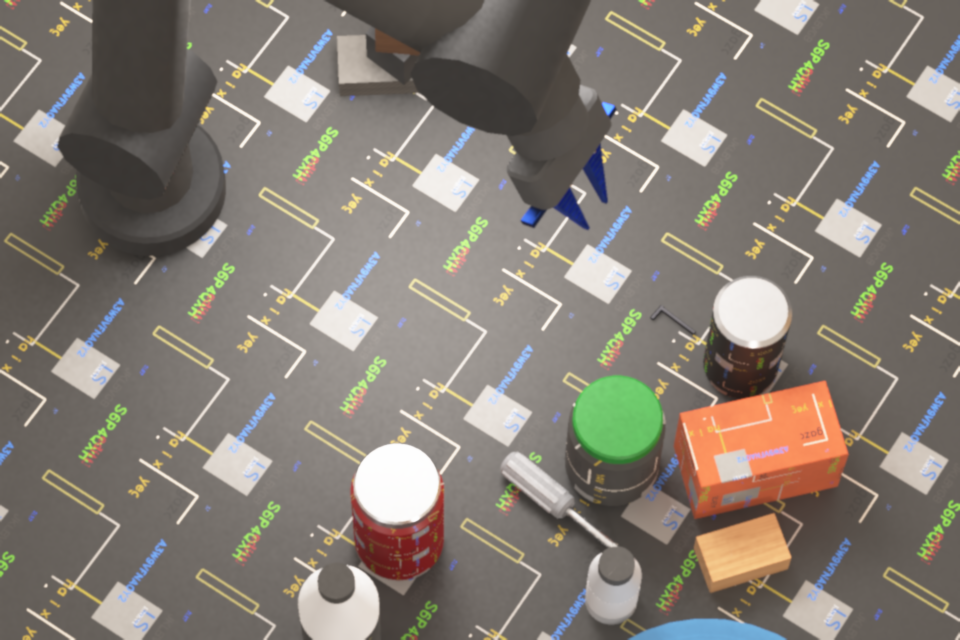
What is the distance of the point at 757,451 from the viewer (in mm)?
2583

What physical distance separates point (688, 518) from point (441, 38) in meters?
0.591

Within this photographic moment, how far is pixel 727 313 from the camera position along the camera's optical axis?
101.77 inches

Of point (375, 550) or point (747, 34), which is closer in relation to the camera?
point (375, 550)

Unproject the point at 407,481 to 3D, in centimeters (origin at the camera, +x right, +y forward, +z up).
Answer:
(-5.9, 250.3, -13.1)

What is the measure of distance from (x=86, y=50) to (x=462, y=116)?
0.635m

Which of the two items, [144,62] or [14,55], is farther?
[14,55]

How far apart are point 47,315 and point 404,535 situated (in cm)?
41.9

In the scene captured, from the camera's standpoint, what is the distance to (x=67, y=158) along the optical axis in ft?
8.603

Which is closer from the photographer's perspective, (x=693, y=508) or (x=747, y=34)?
(x=693, y=508)

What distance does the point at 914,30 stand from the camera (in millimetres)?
2833

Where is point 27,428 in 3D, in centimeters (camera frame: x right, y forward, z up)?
(-39.2, 266.8, -9.4)

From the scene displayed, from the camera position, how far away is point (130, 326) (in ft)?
8.882

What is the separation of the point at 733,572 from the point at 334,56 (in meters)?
0.613

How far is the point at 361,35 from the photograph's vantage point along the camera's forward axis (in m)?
2.796

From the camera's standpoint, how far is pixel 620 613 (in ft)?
8.459

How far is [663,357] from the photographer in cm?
270.1
